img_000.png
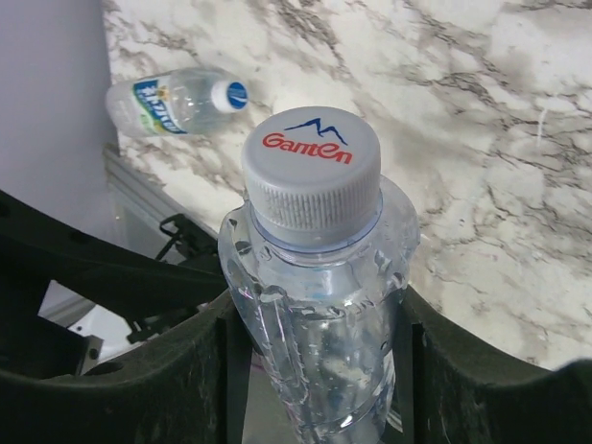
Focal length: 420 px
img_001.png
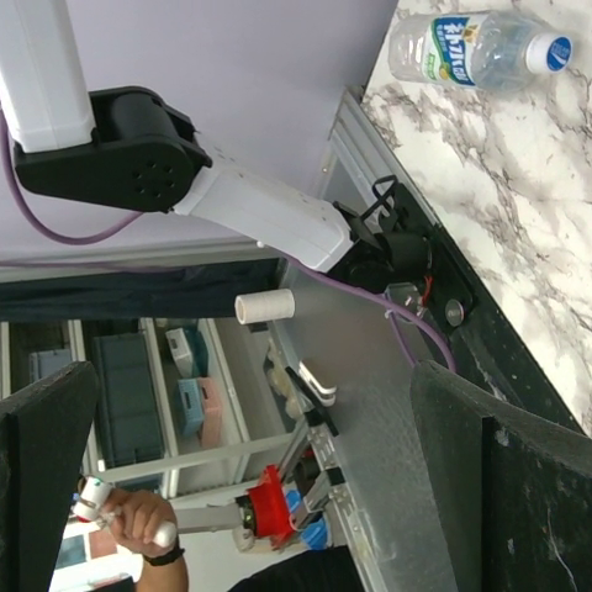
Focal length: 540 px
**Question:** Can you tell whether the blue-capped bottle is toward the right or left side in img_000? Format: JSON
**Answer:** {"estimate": "left"}

